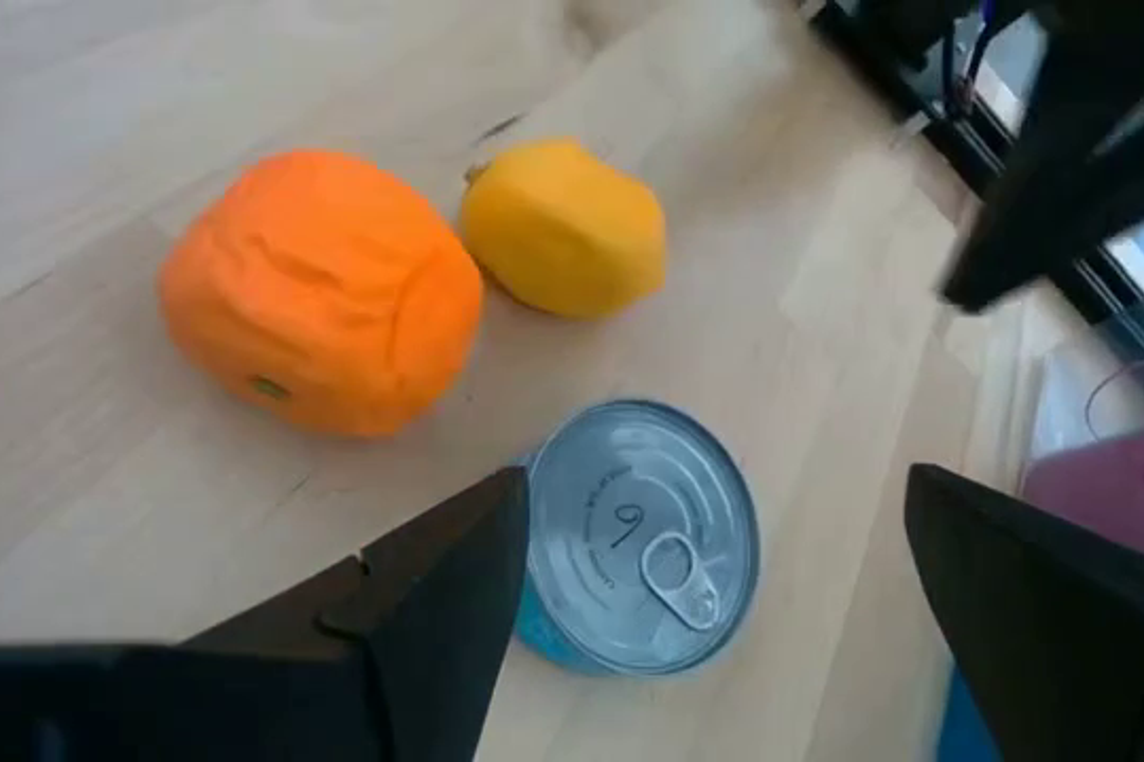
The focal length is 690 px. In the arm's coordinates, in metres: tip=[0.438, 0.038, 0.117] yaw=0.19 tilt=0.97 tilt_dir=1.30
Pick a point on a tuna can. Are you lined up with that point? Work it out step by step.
Tuna can: pixel (645, 530)
Spot straight below the gripper: (461, 598)
Error right in the picture ≈ 0.044 m
Error up in the picture ≈ 0.020 m
Picture right, in the arm's axes = (cos(yaw), sin(yaw)) = (cos(0.19), sin(0.19)) = (0.982, 0.189)
Picture up, in the arm's axes = (-sin(yaw), cos(yaw)) = (-0.189, 0.982)
Move = error right × picture right + error up × picture up = 0.044 × (0.982, 0.189) + 0.020 × (-0.189, 0.982) = (0.039, 0.028) m
Target = tip + move = (0.438, 0.038) + (0.039, 0.028) = (0.477, 0.066) m
Distance to move = √(0.039² + 0.028²) = 0.048 m
Lined up (within 0.02 m)? 0.048 ≥ 0.02, so no
